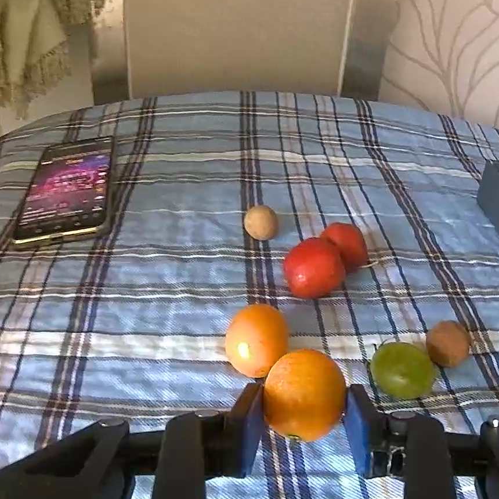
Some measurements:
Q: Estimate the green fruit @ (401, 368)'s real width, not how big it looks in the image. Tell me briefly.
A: A gripper closing on the green fruit @ (401, 368) needs an opening of about 0.032 m.
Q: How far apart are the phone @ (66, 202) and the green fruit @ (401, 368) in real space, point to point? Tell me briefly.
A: The real-world distance between the phone @ (66, 202) and the green fruit @ (401, 368) is approximately 0.267 m.
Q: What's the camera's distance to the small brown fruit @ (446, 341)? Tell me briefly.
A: The camera is separated from the small brown fruit @ (446, 341) by 0.218 m.
